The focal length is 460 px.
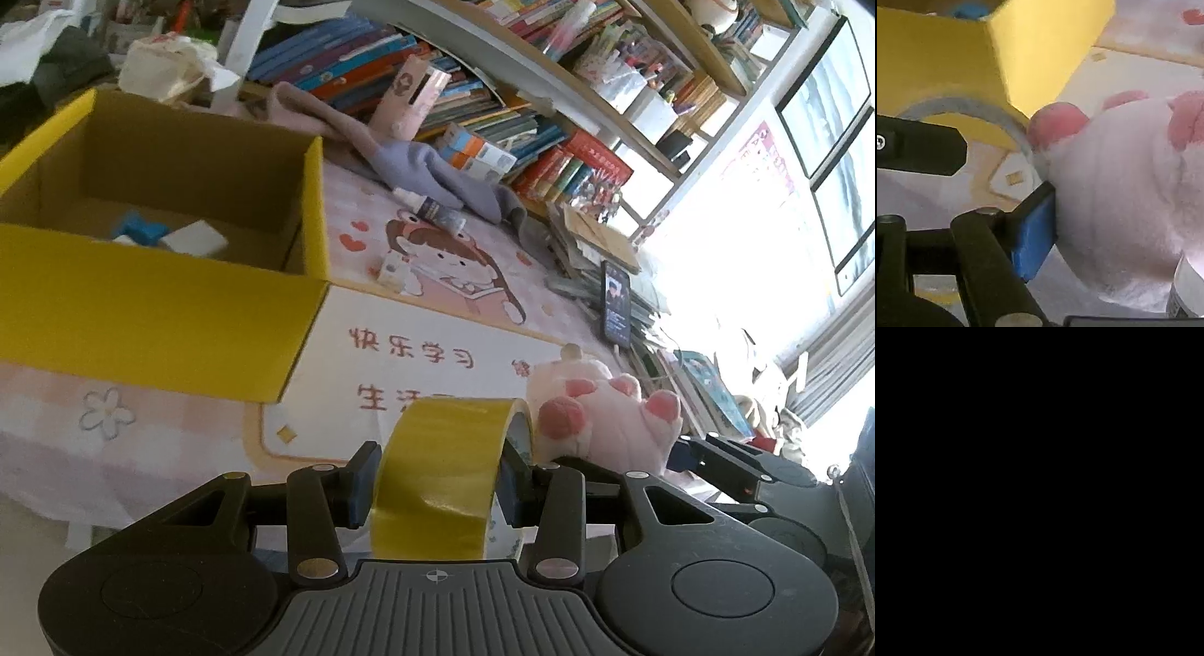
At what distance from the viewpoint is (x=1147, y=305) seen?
11.7 cm

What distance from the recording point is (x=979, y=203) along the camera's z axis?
1.118 feet

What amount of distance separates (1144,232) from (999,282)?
4.6cm

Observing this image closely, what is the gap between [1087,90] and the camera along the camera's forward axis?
0.401 metres

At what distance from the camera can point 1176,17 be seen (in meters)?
0.459

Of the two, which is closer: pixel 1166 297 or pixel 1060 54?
pixel 1166 297

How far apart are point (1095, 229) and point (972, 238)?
0.120 ft

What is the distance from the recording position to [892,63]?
35.4 centimetres

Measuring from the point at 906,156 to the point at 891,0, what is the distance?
15.66 inches

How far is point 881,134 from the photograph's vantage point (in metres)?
0.149

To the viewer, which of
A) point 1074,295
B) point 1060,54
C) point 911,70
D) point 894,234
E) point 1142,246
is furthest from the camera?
point 1060,54

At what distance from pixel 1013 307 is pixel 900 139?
101mm

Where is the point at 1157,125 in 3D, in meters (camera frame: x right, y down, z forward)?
(0.030, -0.010, 0.114)

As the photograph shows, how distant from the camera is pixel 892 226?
9.0 centimetres

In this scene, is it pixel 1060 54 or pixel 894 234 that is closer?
pixel 894 234

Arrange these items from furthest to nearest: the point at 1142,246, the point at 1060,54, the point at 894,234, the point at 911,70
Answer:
the point at 1060,54 > the point at 911,70 > the point at 1142,246 > the point at 894,234

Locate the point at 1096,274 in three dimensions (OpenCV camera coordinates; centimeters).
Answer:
(1.4, 2.9, 11.9)

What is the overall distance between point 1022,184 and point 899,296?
0.276m

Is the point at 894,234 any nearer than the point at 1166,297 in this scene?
Yes

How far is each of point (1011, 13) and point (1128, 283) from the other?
0.741 ft

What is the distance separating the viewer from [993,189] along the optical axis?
0.347 metres

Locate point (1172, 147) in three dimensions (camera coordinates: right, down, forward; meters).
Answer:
(0.032, -0.004, 0.108)

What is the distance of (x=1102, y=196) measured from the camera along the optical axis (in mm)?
115
